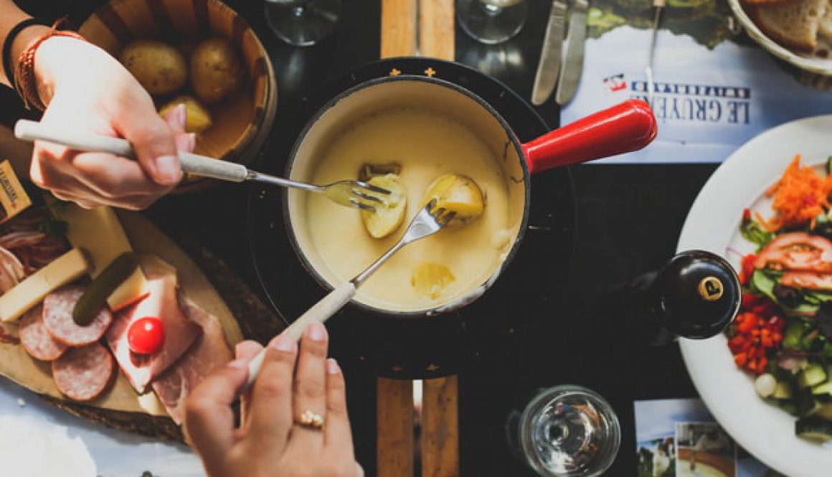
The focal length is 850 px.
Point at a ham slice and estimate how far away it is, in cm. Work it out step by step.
Position in the image: (171, 322)
Edge pixels: (138, 390), (170, 267)
Span in the image = sqrt((170 - 138)^2 + (390 - 267)^2) = 127 px
Real span: about 10.9 cm
Depth = focal length * real span / span in the image = 850 * 10.9 / 127 = 73.0 cm
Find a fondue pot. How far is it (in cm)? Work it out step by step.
Position in the image: (528, 218)
Edge pixels: (262, 285), (651, 118)
Span in the image = sqrt((651 - 262)^2 + (285 - 118)^2) = 423 px
Real span: about 33.8 cm
Depth = focal length * real span / span in the image = 850 * 33.8 / 423 = 67.9 cm
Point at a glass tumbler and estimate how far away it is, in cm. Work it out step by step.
Position in the image: (566, 433)
Edge pixels: (508, 431), (620, 435)
Span in the image = sqrt((620 - 508)^2 + (435 - 431)^2) = 112 px
Real span: about 9.7 cm
Depth = focal length * real span / span in the image = 850 * 9.7 / 112 = 73.6 cm
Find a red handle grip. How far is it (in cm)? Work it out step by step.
Position in the image: (594, 138)
Edge pixels: (526, 159), (654, 117)
Span in the image = sqrt((654 - 526)^2 + (159 - 117)^2) = 135 px
Real span: about 9.6 cm
Depth = focal length * real span / span in the image = 850 * 9.6 / 135 = 60.4 cm
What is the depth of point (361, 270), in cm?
65.1
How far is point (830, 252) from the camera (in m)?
0.72
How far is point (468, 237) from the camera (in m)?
0.65
